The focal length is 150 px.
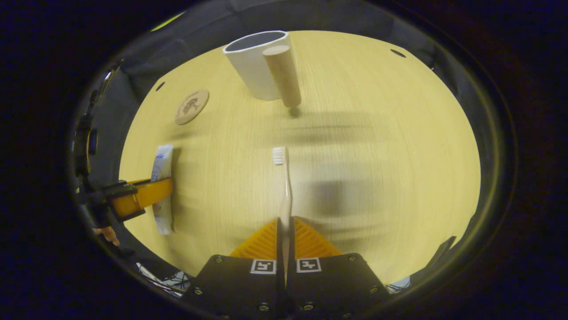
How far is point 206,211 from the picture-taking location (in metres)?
0.16

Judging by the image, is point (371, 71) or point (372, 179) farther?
point (371, 71)

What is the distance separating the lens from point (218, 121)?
187 mm

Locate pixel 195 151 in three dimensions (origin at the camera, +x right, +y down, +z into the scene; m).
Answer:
(-0.132, -0.020, 0.182)

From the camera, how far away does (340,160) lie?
0.14 meters

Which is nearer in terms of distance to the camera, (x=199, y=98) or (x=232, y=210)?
(x=232, y=210)

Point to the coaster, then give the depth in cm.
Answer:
(191, 106), 20.9 cm

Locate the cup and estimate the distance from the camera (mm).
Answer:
[257, 64], 114 mm

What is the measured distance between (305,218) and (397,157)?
13.4 cm

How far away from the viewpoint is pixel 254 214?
146 mm

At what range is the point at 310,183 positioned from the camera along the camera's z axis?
0.14 meters

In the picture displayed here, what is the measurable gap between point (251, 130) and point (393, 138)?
0.18 m

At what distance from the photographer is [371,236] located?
116 mm

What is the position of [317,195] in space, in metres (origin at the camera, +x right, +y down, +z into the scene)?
(0.033, 0.037, 0.139)

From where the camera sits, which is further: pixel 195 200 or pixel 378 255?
pixel 195 200

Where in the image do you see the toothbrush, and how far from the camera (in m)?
(286, 206), 0.141 m

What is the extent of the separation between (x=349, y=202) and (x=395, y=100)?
0.18 metres

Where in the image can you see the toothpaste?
(162,171)

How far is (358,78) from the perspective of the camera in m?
0.16

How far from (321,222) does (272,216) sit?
5.2 centimetres

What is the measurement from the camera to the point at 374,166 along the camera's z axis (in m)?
0.13
